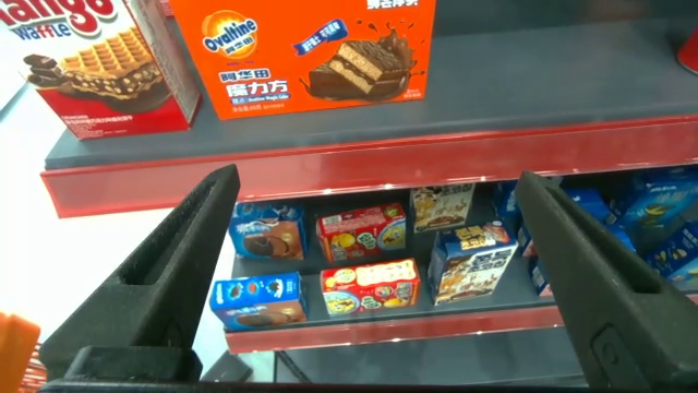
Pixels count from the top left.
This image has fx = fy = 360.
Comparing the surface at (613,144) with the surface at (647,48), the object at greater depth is the surface at (647,48).
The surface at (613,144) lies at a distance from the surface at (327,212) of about 41.3 centimeters.
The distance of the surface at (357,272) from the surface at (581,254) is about 48.5 centimeters.
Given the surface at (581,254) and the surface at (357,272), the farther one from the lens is the surface at (357,272).
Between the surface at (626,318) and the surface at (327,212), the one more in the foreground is the surface at (626,318).
